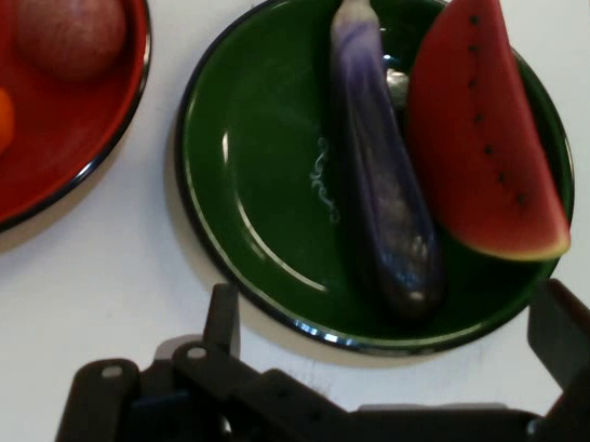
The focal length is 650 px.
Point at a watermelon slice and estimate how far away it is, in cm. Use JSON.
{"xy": [482, 128], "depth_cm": 34.4}
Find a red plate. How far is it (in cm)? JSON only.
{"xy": [121, 118], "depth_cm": 35.0}
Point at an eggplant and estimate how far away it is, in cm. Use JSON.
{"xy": [381, 168], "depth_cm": 35.3}
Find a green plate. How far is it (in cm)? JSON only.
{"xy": [251, 189], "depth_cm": 38.1}
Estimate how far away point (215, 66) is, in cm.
38.1
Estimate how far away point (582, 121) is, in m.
0.428
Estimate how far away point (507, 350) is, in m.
0.364
